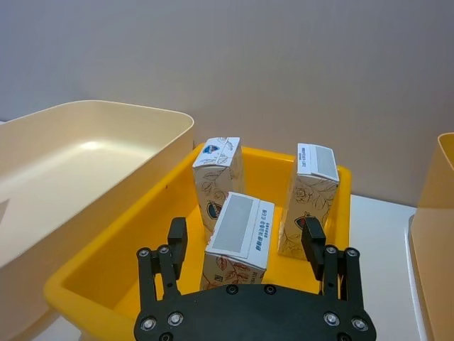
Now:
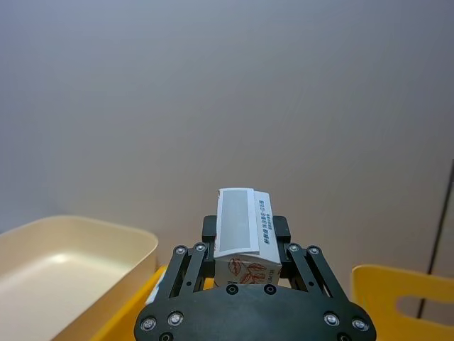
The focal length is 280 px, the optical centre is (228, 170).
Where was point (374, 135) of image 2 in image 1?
out of view
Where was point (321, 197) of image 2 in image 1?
[407, 46]
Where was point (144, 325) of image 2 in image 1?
on the gripper
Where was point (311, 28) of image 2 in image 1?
out of view
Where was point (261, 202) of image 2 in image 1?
moved
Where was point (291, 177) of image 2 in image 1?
[369, 21]
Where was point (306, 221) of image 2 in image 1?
[380, 82]
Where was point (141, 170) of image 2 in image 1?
[171, 32]
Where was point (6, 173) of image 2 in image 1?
[20, 53]
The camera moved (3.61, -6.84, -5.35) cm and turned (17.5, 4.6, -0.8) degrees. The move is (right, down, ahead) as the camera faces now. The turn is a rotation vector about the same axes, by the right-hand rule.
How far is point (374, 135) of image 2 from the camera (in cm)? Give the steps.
Same point in image 1: out of view, so can't triangulate
Estimated depth ≈ 34.6 cm
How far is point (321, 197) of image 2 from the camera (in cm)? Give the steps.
Same point in image 1: (407, 46)
Lens distortion: small
With the camera's turn undone = (407, 46) rotated by (-17.5, -4.6, 0.8) degrees = (366, 144)
Disparity in y = 144 - 197 = -53 px
Pixels from centre = 144 - 170 = -26 px
Depth = (focal length × move down - pixels from centre × move ahead) / disparity = (280 × (-6.84) - (-26) × (-5.35)) / (-53) = (-1915.2 - 139.1) / (-53) = -2054.3 / (-53) = 38.8 cm
